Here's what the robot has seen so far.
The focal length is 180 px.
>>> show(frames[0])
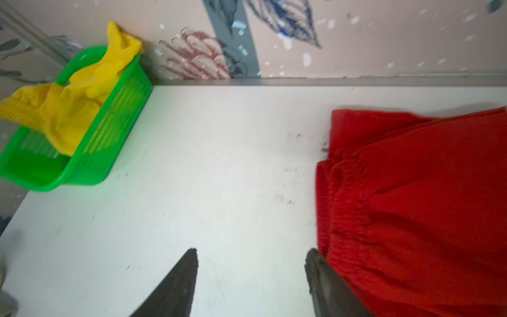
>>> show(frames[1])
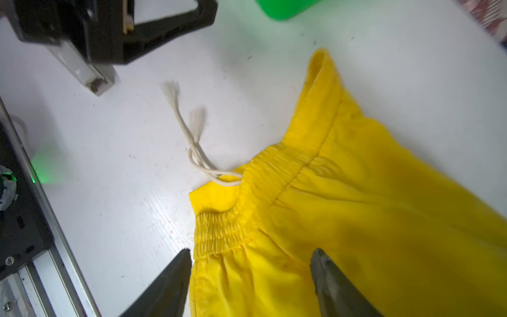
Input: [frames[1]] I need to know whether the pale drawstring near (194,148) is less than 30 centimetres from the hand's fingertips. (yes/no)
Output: Yes
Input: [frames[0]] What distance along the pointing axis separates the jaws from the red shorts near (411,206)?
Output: 12.5 centimetres
